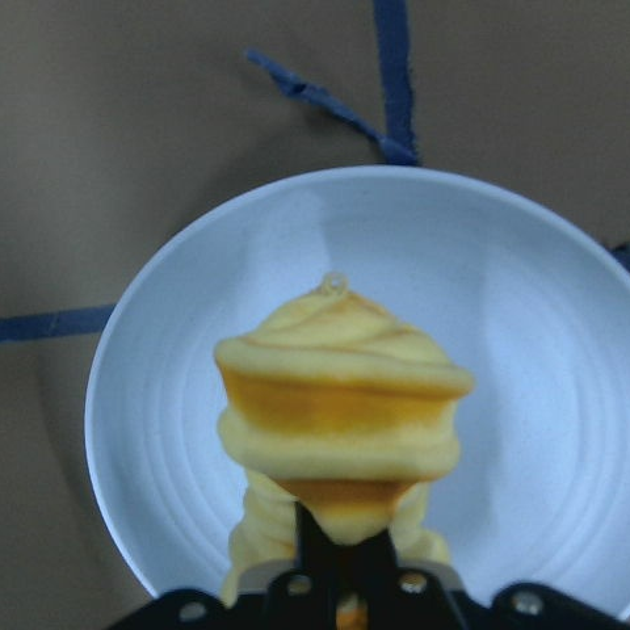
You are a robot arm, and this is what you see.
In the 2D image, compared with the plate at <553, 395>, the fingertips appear lower.
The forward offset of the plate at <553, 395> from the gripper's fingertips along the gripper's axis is 0.055 m.
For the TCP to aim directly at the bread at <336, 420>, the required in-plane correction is 0.003 m left and 0.040 m up.
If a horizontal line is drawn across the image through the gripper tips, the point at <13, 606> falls below it.
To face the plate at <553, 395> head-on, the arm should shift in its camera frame up.
